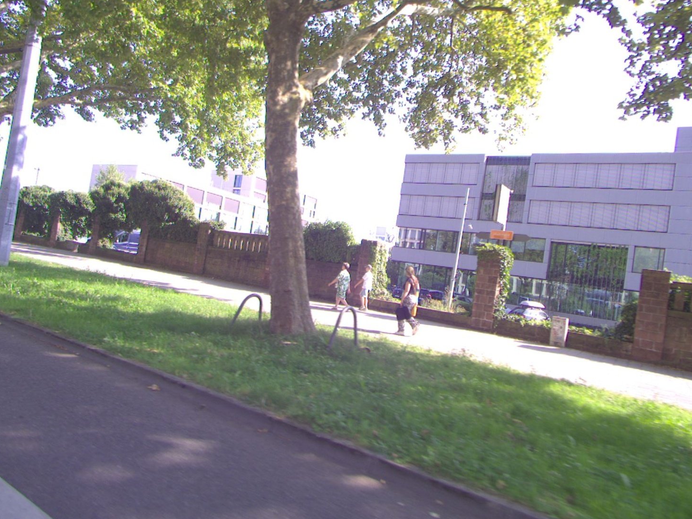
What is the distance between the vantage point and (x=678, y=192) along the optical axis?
40497 millimetres

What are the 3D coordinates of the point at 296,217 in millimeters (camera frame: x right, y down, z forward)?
(-842, -694, 8183)

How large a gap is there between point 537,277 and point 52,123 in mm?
41544

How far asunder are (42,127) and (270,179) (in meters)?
24.5

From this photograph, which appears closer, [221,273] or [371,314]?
[371,314]

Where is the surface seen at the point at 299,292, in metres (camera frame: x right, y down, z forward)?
(-0.79, 0.54, 8.07)

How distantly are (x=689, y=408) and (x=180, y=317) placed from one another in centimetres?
887

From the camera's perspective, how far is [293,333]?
7.81 metres

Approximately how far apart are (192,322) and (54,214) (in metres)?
28.0

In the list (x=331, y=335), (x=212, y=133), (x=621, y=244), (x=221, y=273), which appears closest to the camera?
(x=331, y=335)

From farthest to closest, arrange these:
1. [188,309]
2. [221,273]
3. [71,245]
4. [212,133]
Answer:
[71,245], [221,273], [212,133], [188,309]

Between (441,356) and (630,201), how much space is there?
42.6m

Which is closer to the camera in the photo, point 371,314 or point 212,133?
point 371,314

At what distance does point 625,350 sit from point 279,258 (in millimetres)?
10363

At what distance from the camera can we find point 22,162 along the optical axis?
580 inches

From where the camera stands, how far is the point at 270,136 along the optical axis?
8.26 m

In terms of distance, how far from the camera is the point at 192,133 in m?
23.1

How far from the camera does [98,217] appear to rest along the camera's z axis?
92.8 feet

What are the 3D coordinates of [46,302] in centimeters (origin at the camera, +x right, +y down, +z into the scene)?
(-498, 70, 813)

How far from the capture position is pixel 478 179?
51.0 meters

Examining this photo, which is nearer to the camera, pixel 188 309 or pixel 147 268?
pixel 188 309

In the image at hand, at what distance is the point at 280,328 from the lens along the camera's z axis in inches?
312

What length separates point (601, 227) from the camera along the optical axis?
143 ft
